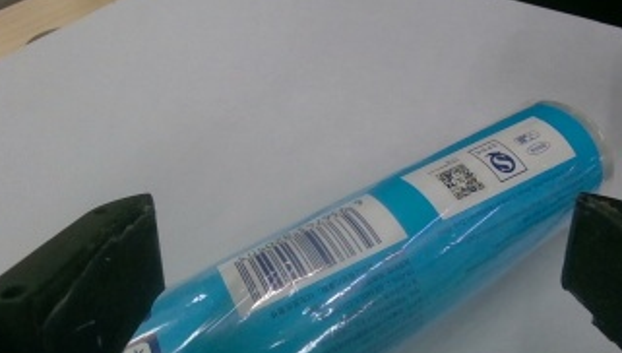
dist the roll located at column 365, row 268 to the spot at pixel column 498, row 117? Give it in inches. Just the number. 7.4
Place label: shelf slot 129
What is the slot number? Slot 129
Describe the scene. A shiny blue package lies diagonally on a plain white surface, with a barcode and a QR code printed on white label areas. Dark gripper fingers show at the left and right edges. A bit of light wood-coloured surface is visible in the top left corner.
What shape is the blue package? It is a long, rounded tube shape.
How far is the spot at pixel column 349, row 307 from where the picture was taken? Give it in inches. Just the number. 5.1
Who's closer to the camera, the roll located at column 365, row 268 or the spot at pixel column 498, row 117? roll located at column 365, row 268
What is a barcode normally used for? Scanning to identify a product
